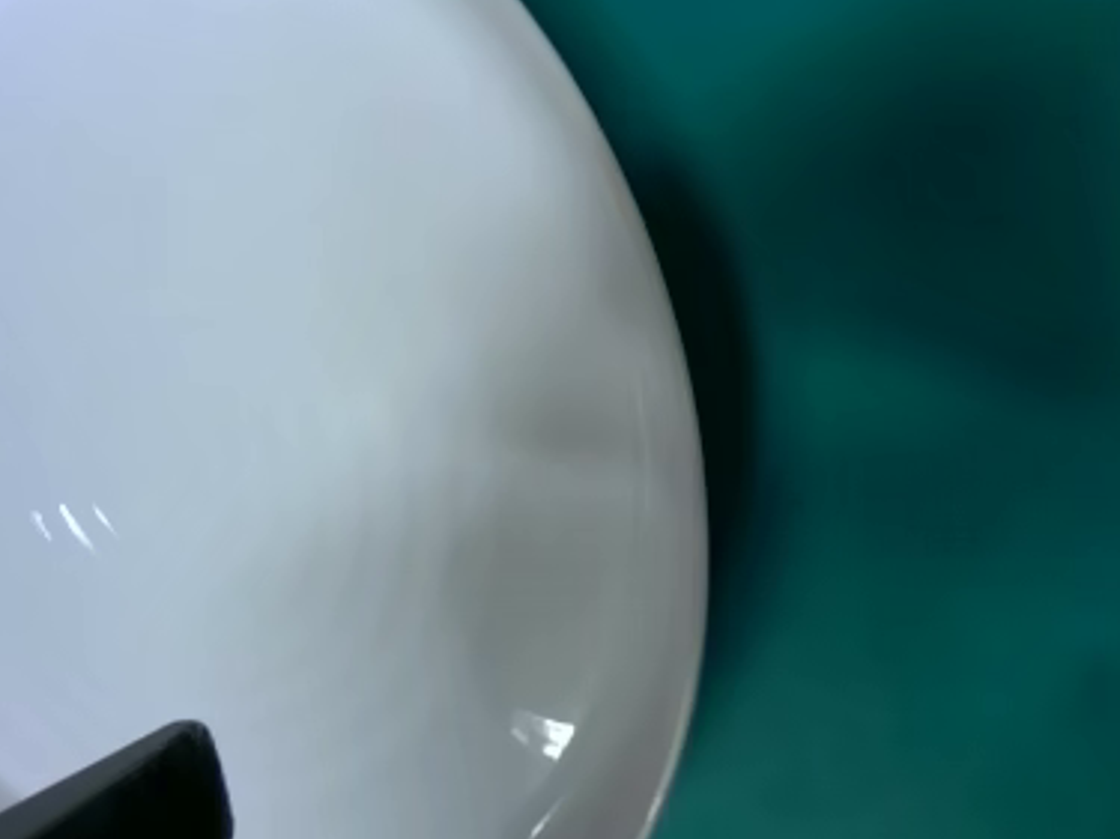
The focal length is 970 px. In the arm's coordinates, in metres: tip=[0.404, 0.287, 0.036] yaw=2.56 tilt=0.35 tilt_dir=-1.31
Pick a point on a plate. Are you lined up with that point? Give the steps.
Plate: pixel (219, 437)
Spot straight below the gripper: (758, 626)
Gap right in the image ~ -0.081 m
Gap up in the image ~ 0.022 m
Image right, in the arm's axes = (cos(yaw), sin(yaw)) = (cos(2.56), sin(2.56)) = (-0.836, 0.549)
Image up, in the arm's axes = (-sin(yaw), cos(yaw)) = (-0.549, -0.836)
Move = gap right * image right + gap up * image up = -0.081 * (-0.836, 0.549) + 0.022 * (-0.549, -0.836) = (0.056, -0.063) m
New position = tip + move = (0.404, 0.287) + (0.056, -0.063) = (0.460, 0.224) m
Length of the move = sqrt(0.056**2 + (-0.063)**2) = 0.084 m
Lined up (within 0.02 m)? 0.084 >= 0.02, so no
